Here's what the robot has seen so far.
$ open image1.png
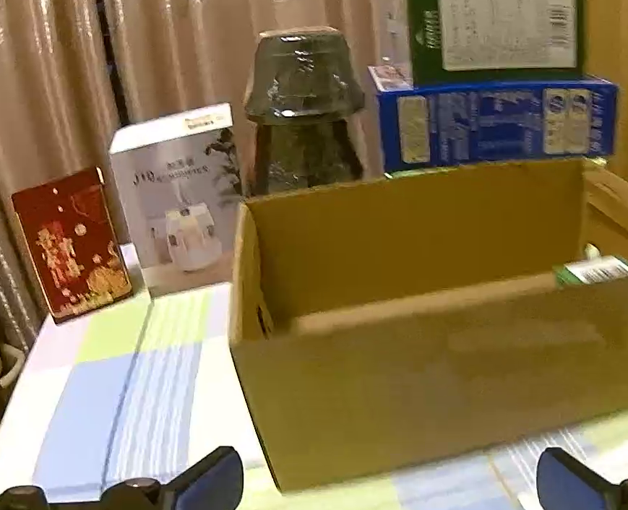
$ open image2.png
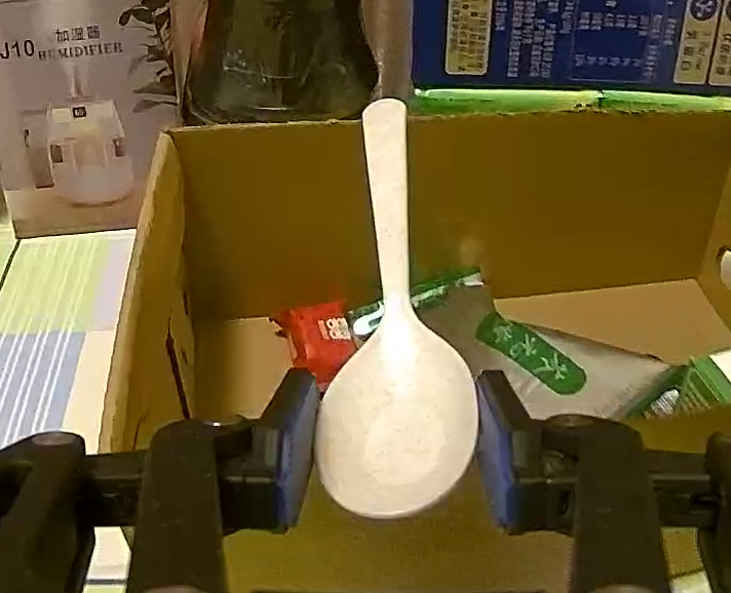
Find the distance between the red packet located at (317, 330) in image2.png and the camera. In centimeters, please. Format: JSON {"value_cm": 42.3}
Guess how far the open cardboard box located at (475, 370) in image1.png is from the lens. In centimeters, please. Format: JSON {"value_cm": 30.8}
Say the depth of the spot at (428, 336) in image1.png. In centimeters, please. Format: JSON {"value_cm": 29.3}
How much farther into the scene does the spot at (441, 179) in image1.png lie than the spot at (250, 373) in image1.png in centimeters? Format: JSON {"value_cm": 18.5}
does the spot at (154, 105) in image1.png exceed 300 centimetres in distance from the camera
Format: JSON {"value": false}
